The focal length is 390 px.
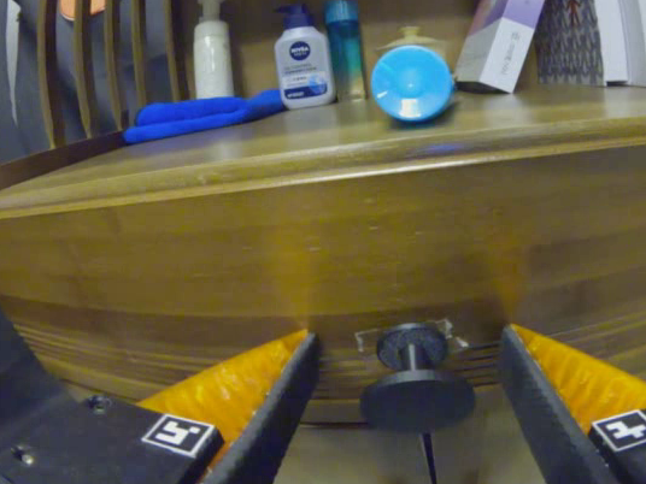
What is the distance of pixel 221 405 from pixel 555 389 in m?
0.096

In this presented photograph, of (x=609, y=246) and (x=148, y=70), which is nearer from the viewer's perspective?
(x=609, y=246)

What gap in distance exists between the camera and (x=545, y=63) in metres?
0.356

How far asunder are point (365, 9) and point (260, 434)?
1.680 ft

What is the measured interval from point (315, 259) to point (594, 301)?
11.2 centimetres

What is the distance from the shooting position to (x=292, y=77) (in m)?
0.394

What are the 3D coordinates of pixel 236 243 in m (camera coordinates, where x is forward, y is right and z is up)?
(0.133, -0.030, -0.001)

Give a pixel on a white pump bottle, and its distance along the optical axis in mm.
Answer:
[212,51], 404 mm

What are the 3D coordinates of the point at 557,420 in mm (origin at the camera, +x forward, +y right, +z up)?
(77, 55, -57)

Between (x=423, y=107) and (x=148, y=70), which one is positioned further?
(x=148, y=70)

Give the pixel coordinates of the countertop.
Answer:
(397,135)

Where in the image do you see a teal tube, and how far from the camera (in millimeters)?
[345,47], 402 millimeters

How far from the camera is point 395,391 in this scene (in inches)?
4.41

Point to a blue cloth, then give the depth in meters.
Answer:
(192, 113), 0.340 meters

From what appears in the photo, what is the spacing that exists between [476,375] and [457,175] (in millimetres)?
104

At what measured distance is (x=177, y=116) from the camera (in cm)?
33.6

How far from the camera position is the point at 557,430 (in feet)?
0.247

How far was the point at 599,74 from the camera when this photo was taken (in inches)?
9.82

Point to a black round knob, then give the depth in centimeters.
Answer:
(416, 394), 11.2 centimeters

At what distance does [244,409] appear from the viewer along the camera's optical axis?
10.2cm

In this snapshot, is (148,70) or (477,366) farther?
(148,70)

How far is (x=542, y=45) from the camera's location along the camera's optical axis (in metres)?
0.346
